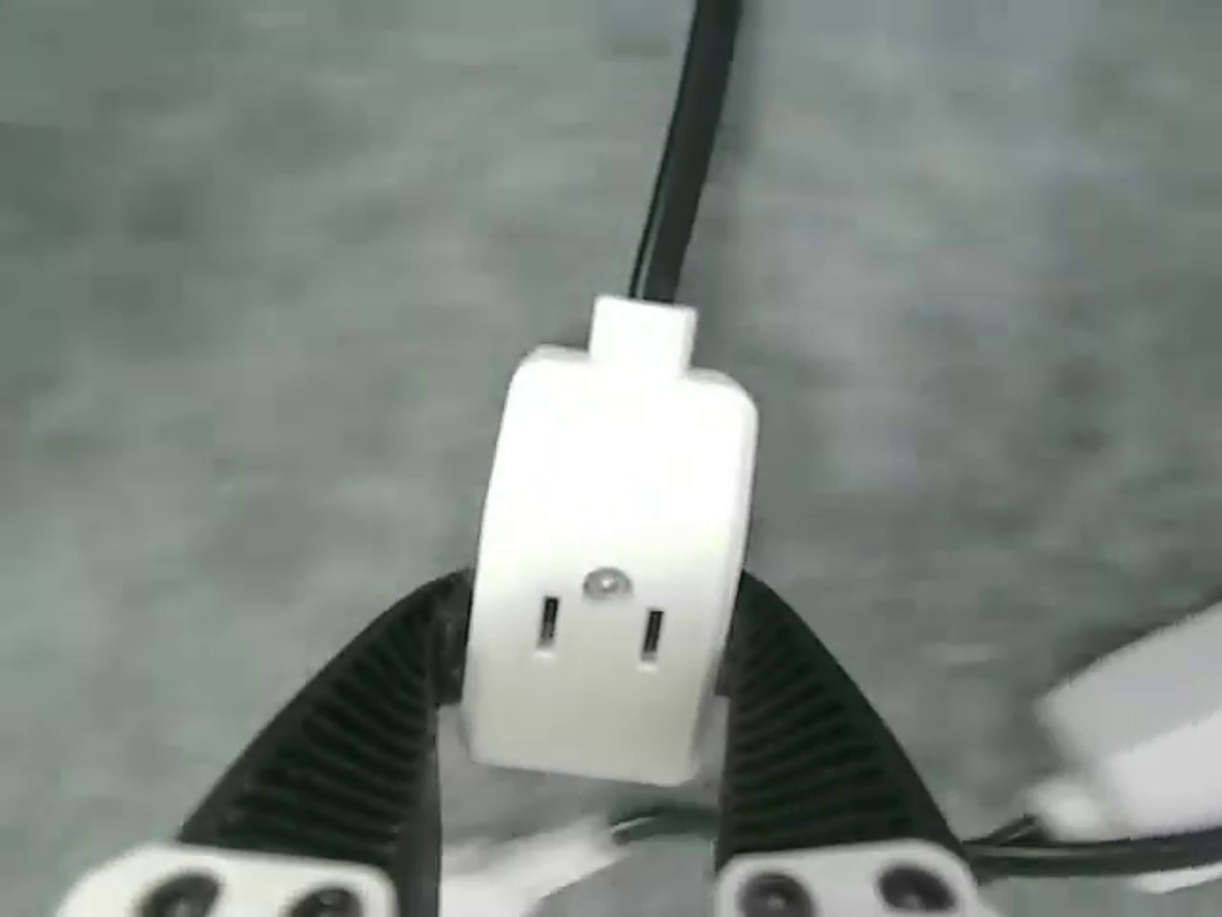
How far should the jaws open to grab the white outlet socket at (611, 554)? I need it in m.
Looks like 0.032 m.

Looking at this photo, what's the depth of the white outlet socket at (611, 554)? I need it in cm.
Depth: 10.4 cm.

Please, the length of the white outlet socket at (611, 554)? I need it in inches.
It's about 2.3 in long.

